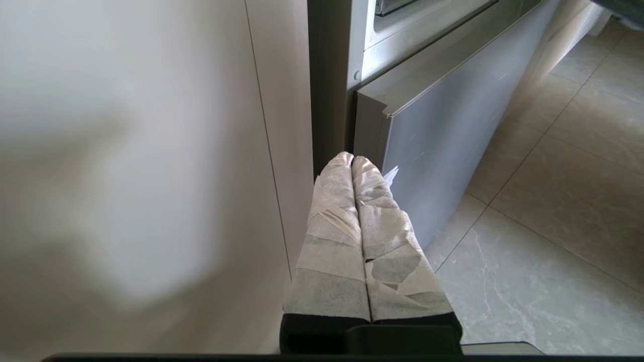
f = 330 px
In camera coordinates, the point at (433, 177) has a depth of 25.9 in.
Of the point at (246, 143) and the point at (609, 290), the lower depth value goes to the point at (246, 143).
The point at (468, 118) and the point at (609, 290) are 37.8 in apart.
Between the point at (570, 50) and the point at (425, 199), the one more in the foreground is the point at (425, 199).
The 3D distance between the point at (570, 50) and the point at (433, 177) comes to 88.0 in.
